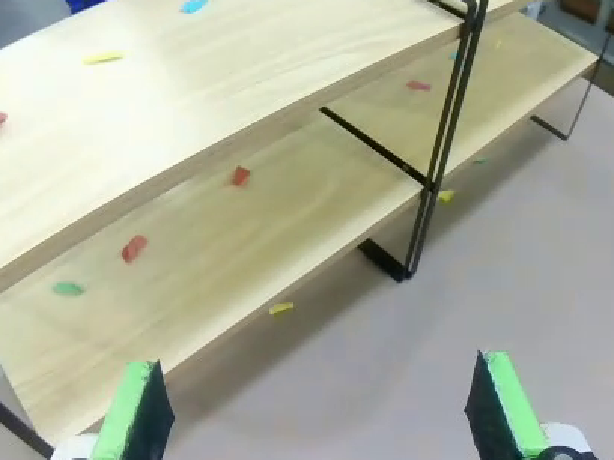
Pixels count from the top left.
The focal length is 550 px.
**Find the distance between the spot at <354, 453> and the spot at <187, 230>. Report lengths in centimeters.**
26.8

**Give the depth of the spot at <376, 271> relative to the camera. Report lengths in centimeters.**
64.5

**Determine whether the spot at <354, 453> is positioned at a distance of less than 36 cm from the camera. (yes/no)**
No

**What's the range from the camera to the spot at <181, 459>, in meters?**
0.496

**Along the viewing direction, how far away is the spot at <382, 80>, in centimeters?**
61.6

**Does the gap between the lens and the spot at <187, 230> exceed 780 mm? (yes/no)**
No

